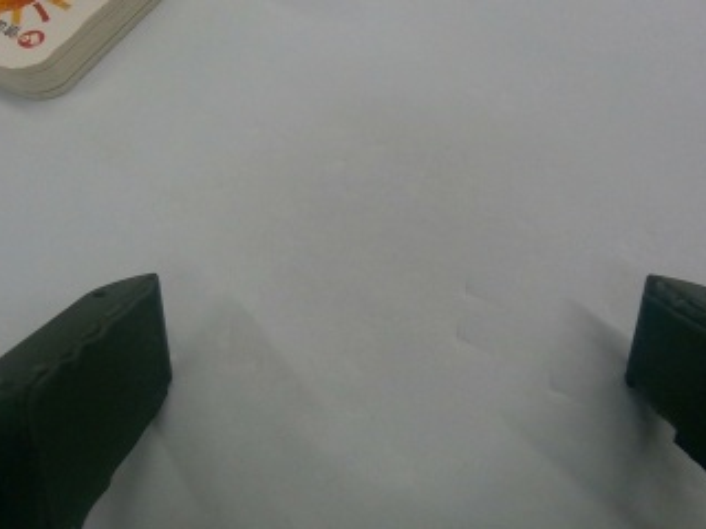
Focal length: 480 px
**closer one? the book at (20, 42) / the point at (177, 444)**
The point at (177, 444) is in front.

**How far away from the viewer does the point at (477, 400) sit in millimetres? Roughly is fine.**
Close to 96mm.

**Could you tell me how far apart the point at (477, 400) and the book at (20, 42) really are in millimetres? Roughly is fine.**
Close to 149mm.

**How far does the camera sit from the point at (369, 375) in millimetres? Roughly is fine.**
It's roughly 98mm from the lens.

**how much further back is the point at (190, 124) compared to the point at (356, 424)
Measure in millimetres. Roughly is fine.**
Around 36mm, I think.

**Work out how far the point at (118, 54) is from the camera's viewpoint. Measure in millimetres. Roughly is fine.**
It's roughly 143mm from the lens.

**Does the gap between the lens and the point at (590, 437) exceed 200mm?**
no

